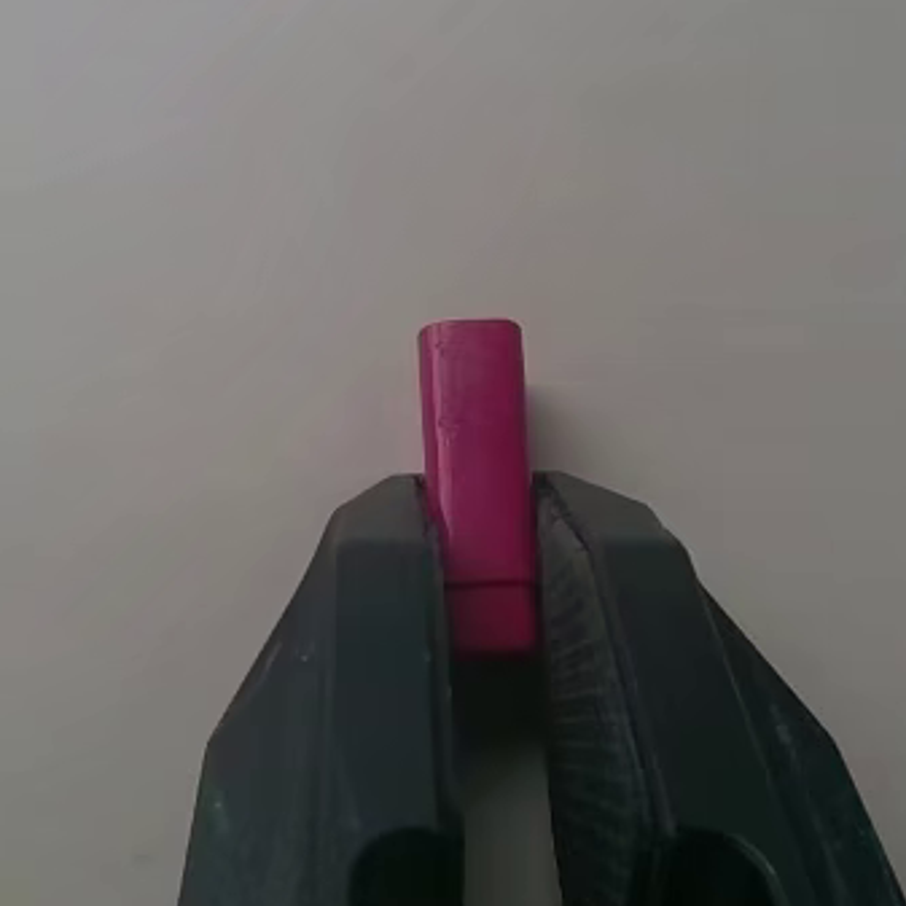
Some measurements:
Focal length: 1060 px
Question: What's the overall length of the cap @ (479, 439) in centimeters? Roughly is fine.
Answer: 3

